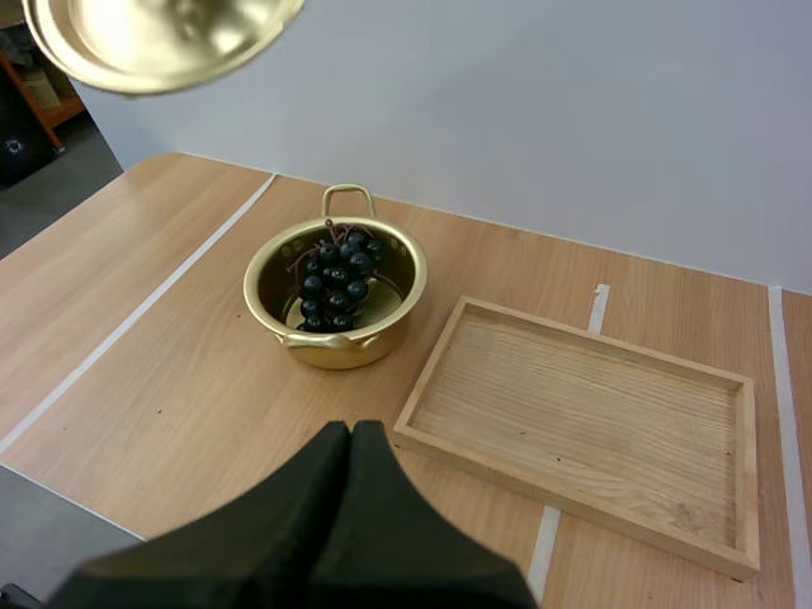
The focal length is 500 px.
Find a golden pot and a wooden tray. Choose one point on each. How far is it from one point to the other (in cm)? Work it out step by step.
Golden pot: at (399, 284), depth ≈ 50.1 cm
Wooden tray: at (632, 438), depth ≈ 39.5 cm
Offset in the image plane ≈ 22.9 cm
Depth offset = 50.1 - 39.5 = 10.6 cm
Total distance = √(offset in the image plane² + depth offset²) = √(22.9² + 10.6²) = 25.2 cm
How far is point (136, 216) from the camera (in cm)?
63.6
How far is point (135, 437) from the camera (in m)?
0.42
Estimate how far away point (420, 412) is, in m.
0.42
